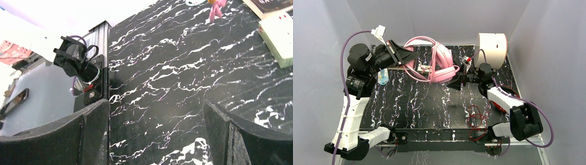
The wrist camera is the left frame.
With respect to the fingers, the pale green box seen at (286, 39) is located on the right.
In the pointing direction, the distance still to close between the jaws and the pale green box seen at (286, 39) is 0.182 meters.
